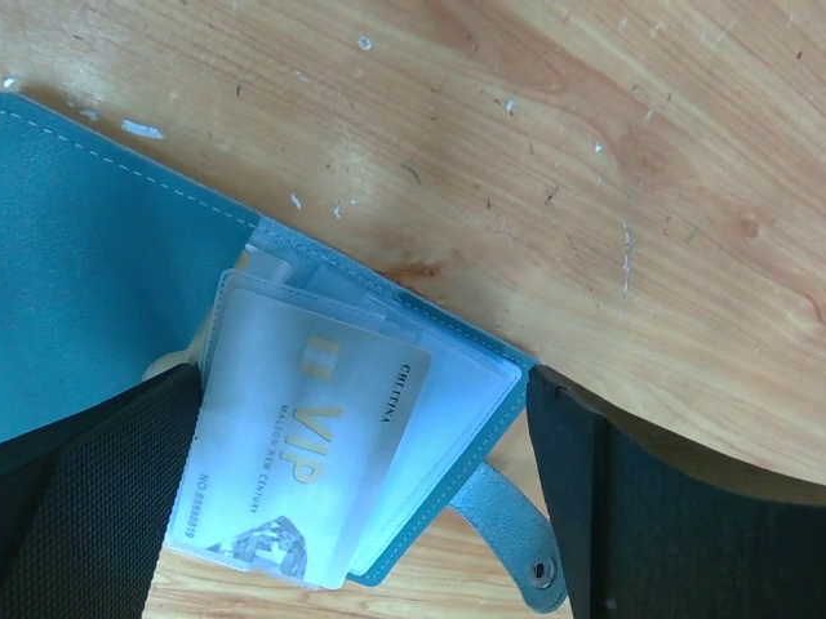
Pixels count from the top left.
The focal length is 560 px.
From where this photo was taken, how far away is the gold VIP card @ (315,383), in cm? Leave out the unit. 14.5
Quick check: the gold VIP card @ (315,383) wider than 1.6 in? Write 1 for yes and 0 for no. 1
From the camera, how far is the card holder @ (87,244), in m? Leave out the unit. 0.126
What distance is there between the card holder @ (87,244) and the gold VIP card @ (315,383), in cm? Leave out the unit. 6.4
